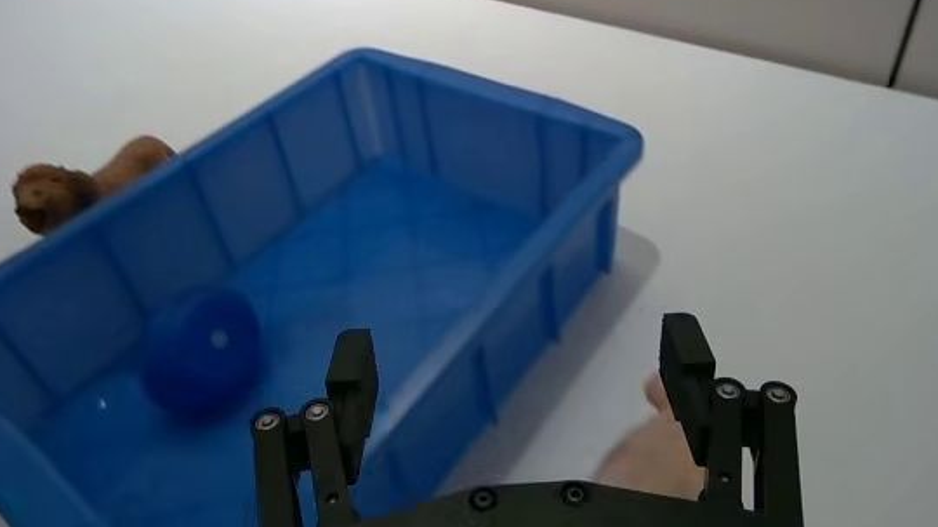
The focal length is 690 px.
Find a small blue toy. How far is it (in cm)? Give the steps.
Position in the image: (200, 364)
Edges: (202, 291), (202, 414)
Size in pixels = 414 - 291 = 123 px
True size ≈ 5.1 cm
Distance = focal length × true size / size in pixels = 690 × 5.1 / 123 = 28.6 cm
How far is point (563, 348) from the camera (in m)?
0.298
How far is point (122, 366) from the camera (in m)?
0.303
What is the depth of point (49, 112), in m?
0.500
